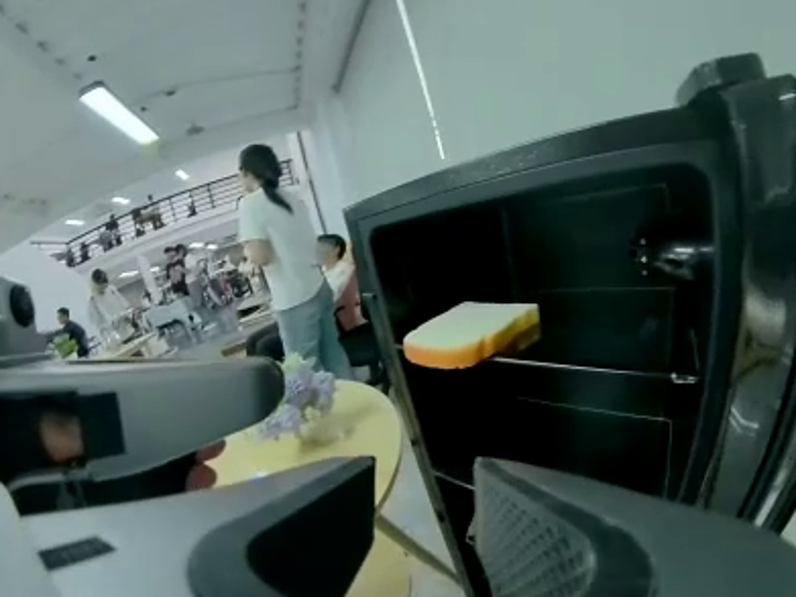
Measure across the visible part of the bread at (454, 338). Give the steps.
Real size ≈ 15.5 cm
Edges: (404, 355), (539, 310)
Size in the image = √((539 - 404)² + (355 - 310)²) = 142 px
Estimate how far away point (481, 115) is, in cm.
110.8
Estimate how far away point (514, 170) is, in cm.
21.3
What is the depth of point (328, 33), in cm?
181.6
